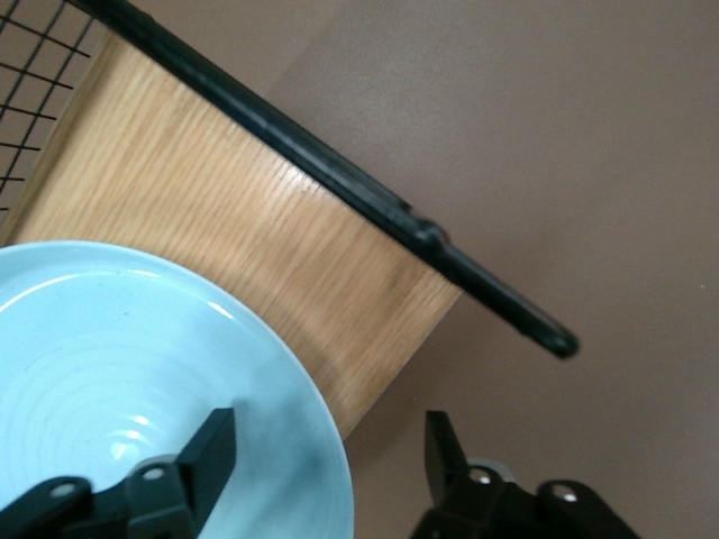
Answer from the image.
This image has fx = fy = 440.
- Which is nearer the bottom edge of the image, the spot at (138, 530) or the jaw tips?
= the spot at (138, 530)
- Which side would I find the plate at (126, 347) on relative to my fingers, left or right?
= left
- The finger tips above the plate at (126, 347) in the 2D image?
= no
